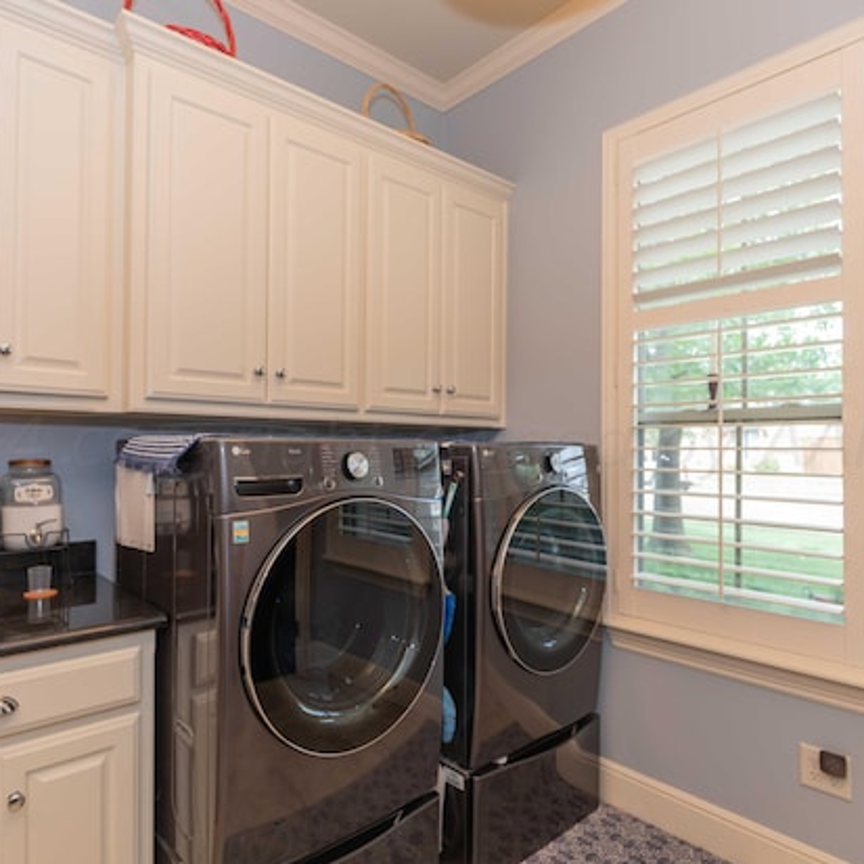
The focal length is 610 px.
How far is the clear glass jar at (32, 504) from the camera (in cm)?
171.6
